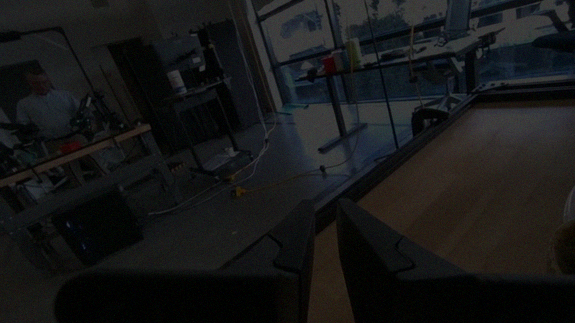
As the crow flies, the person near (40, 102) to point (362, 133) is 3.08 m.
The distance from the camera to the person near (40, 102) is 2.46 m.
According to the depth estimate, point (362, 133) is 3.30 m from the camera.
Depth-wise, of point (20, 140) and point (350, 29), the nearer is point (20, 140).
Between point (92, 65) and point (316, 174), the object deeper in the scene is point (92, 65).
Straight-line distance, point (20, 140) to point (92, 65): 2.18 m.
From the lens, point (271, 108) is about 4.89 m away.
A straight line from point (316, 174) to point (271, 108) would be 2.52 m long.
